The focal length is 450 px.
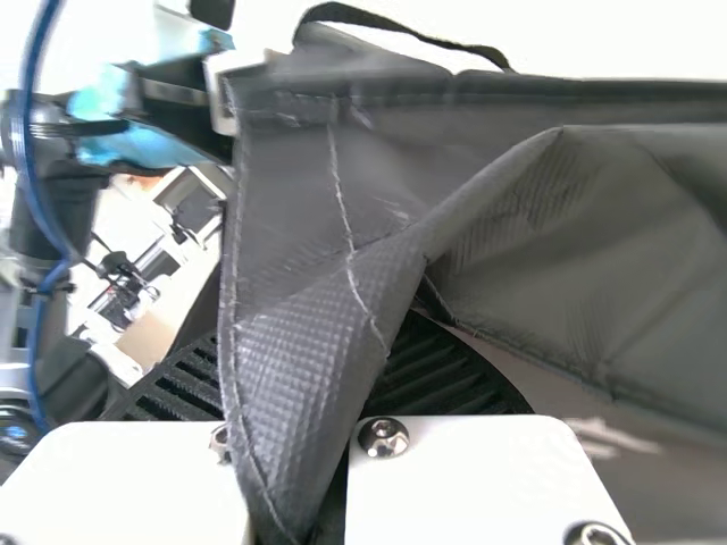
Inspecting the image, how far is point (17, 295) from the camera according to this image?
1.481 feet

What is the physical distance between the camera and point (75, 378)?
1.498 ft

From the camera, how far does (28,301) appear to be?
45.4cm

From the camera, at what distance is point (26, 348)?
1.415 feet

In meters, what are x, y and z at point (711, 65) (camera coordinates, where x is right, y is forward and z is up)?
(0.317, 0.403, 0.188)

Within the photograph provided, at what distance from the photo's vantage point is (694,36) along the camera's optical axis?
0.406 metres

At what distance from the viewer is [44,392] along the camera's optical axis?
434 millimetres

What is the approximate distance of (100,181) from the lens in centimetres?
53.2

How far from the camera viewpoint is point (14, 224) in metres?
0.465

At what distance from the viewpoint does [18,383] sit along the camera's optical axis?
416mm
